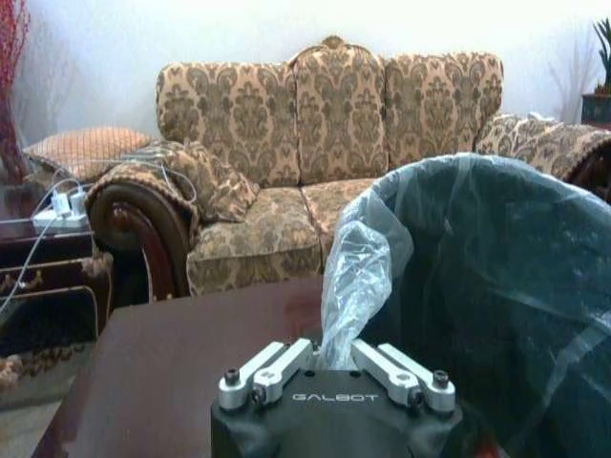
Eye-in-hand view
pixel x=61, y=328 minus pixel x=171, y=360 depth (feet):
2.2
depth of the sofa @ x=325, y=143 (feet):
5.8
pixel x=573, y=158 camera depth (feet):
4.5
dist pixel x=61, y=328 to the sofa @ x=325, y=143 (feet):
4.6
